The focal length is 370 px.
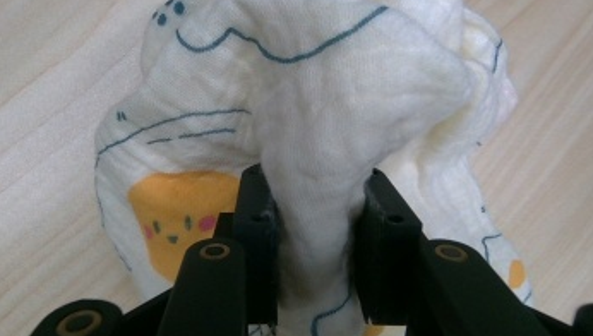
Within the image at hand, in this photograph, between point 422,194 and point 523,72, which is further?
point 523,72

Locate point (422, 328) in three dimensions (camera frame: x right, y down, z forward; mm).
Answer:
(23, 30, 70)

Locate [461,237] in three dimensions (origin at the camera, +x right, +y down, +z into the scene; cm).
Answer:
(5.2, 2.2, 12.1)

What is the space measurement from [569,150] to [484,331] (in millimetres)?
170

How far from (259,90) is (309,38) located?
0.02 m

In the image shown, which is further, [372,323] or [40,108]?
[40,108]

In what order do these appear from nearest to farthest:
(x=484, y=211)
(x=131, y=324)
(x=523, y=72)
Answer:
(x=131, y=324) < (x=484, y=211) < (x=523, y=72)

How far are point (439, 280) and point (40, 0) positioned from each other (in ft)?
0.54

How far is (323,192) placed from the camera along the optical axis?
8.1cm

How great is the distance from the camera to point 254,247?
77 mm

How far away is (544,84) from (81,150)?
20.7 centimetres

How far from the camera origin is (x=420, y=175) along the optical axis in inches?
4.42

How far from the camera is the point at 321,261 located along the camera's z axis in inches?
3.29

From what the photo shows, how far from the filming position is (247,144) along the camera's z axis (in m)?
0.10

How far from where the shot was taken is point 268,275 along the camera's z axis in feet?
0.26

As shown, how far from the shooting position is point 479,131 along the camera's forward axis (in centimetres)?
10.9

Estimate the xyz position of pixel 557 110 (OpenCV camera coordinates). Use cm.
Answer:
(12.4, -2.7, 18.3)

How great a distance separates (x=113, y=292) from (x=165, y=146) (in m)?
0.08

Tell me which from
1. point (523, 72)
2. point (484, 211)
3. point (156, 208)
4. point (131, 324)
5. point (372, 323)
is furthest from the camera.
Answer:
point (523, 72)

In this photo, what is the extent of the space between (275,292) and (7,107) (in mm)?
126

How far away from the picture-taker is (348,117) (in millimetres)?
78

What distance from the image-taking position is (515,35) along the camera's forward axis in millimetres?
178

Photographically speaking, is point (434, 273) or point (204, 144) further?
point (204, 144)
